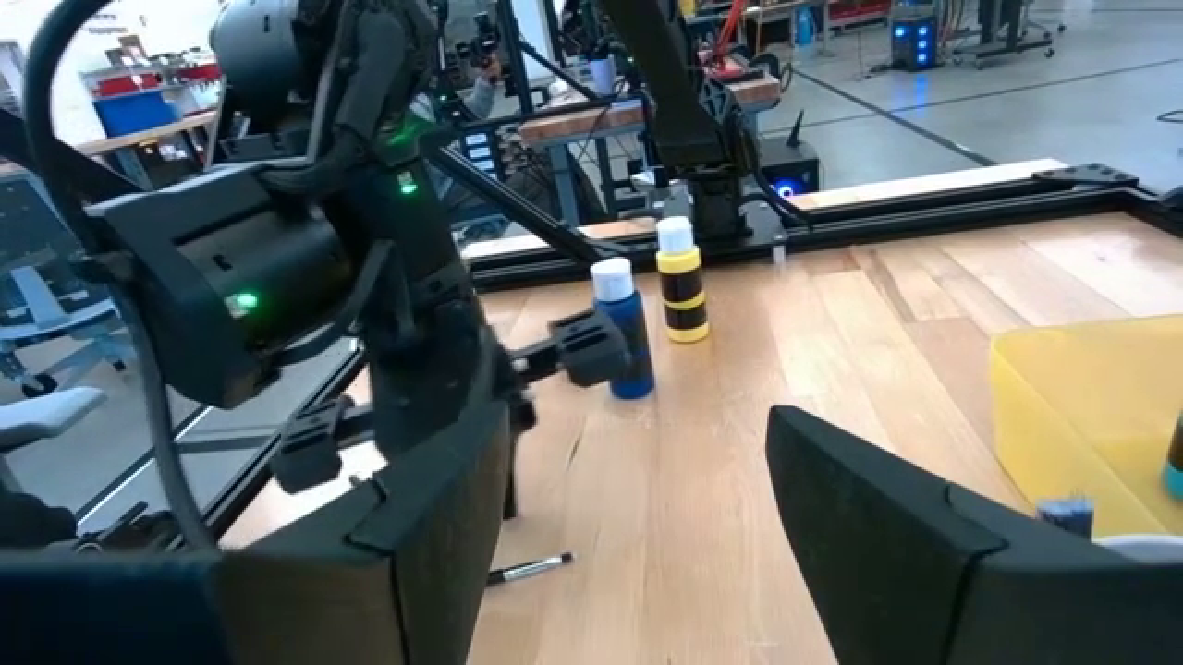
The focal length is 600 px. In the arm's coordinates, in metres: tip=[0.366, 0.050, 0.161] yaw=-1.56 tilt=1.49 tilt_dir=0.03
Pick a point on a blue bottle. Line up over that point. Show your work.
Blue bottle: pixel (618, 298)
Spot straight below the gripper: below the image
Gap right in the image ≈ -0.010 m
Gap up in the image ≈ 0.284 m
Image right, in the arm's axes = (cos(yaw), sin(yaw)) = (cos(-1.56), sin(-1.56)) = (0.011, -1.000)
Image up, in the arm's axes = (-sin(yaw), cos(yaw)) = (1.000, 0.011)
Move = gap right * image right + gap up * image up = -0.010 * (0.011, -1.000) + 0.284 * (1.000, 0.011) = (0.284, 0.013) m
Target = tip + move = (0.366, 0.050) + (0.284, 0.013) = (0.650, 0.063) m
Distance to move = sqrt(0.284^2 + 0.013^2) = 0.284 m
Lined up before the move (within 0.02 m)? 0.284 >= 0.02, so no
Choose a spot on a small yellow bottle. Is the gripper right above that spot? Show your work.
Small yellow bottle: pixel (679, 257)
Spot straight below the gripper: below the image
Gap right in the image ≈ 0.040 m
Gap up in the image ≈ 0.352 m
Image right, in the arm's axes = (cos(yaw), sin(yaw)) = (cos(-1.56), sin(-1.56)) = (0.011, -1.000)
Image up, in the arm's axes = (-sin(yaw), cos(yaw)) = (1.000, 0.011)
Move = gap right * image right + gap up * image up = 0.040 * (0.011, -1.000) + 0.352 * (1.000, 0.011) = (0.352, -0.036) m
Target = tip + move = (0.366, 0.050) + (0.352, -0.036) = (0.718, 0.014) m
Distance to move = sqrt(0.352^2 + (-0.036)^2) = 0.354 m
Lined up (within 0.02 m)? 0.354 >= 0.02, so no
